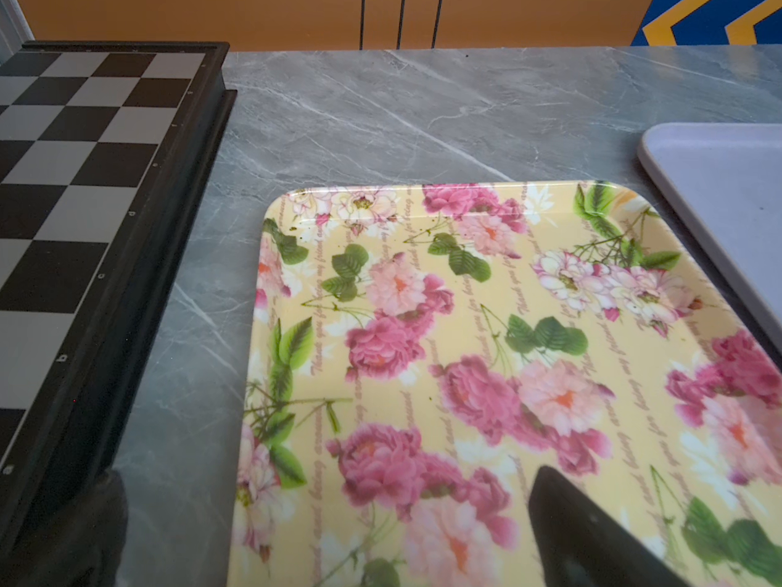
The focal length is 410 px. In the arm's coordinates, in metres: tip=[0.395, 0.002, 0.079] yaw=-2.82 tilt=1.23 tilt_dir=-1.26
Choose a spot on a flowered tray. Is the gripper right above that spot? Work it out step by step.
Flowered tray: at (489, 331)
Spot straight below the gripper: (329, 551)
Offset right in the picture: about 0.075 m
Offset up in the picture: about 0.079 m
Picture right, in the arm's axes = (cos(yaw), sin(yaw)) = (cos(-2.82), sin(-2.82)) = (-0.949, -0.316)
Picture up, in the arm's axes = (-sin(yaw), cos(yaw)) = (0.316, -0.949)
Move = offset right * picture right + offset up * picture up = 0.075 * (-0.949, -0.316) + 0.079 * (0.316, -0.949) = (-0.046, -0.099) m
Goal = tip + move = (0.395, 0.002) + (-0.046, -0.099) = (0.349, -0.097) m
Distance to move = sqrt((-0.046)^2 + (-0.099)^2) = 0.109 m
Lined up (within 0.02 m)? 0.109 >= 0.02, so no
